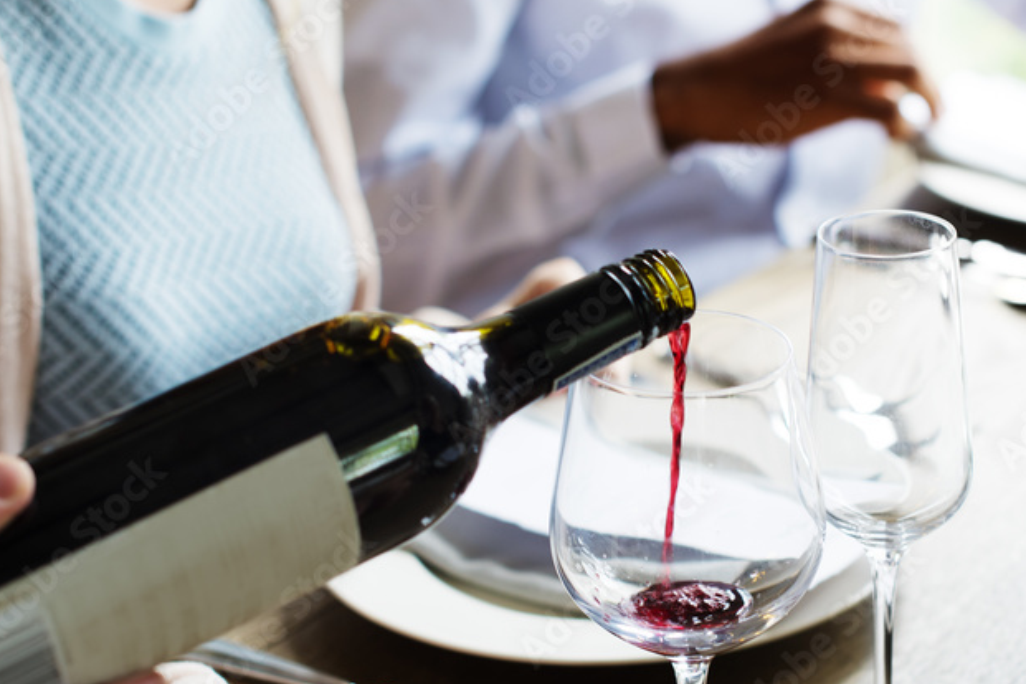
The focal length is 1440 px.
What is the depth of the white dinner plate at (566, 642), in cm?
77.9
